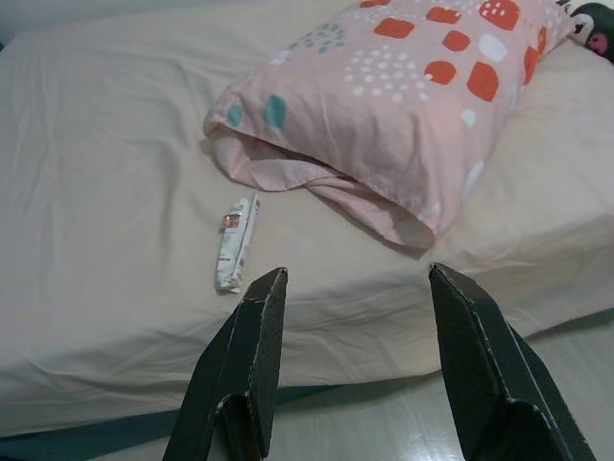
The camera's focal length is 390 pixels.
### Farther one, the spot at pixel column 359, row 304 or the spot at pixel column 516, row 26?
the spot at pixel column 516, row 26

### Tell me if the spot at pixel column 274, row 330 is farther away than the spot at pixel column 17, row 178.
no

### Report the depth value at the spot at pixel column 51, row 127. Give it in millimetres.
693 mm

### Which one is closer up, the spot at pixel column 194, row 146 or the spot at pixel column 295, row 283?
the spot at pixel column 295, row 283

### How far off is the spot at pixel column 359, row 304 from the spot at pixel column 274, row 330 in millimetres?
398 mm

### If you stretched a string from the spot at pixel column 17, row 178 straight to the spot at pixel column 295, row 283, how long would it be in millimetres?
476 mm

